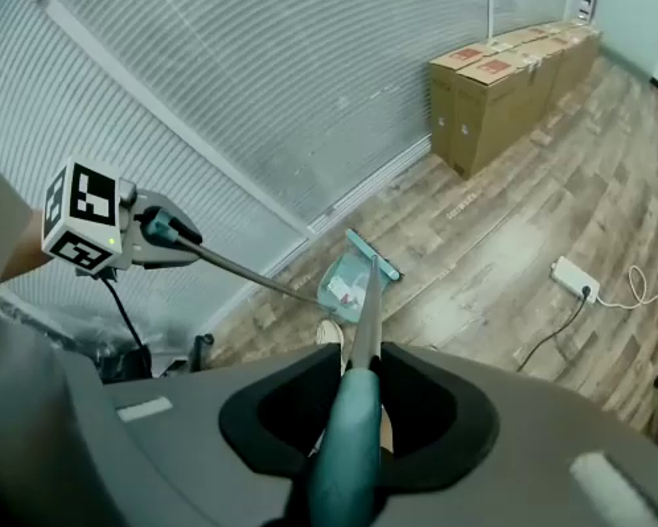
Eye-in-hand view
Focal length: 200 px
What's the difference between how far the dustpan seen at (346, 284) is and how far the surface at (475, 357) is from the camera, in centimetres? Leave out the unit.
27.6
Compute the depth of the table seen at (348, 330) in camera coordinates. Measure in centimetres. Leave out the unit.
Not visible
depth of the surface at (258, 124)
Measure in centimetres. Leave out the unit.
47.7
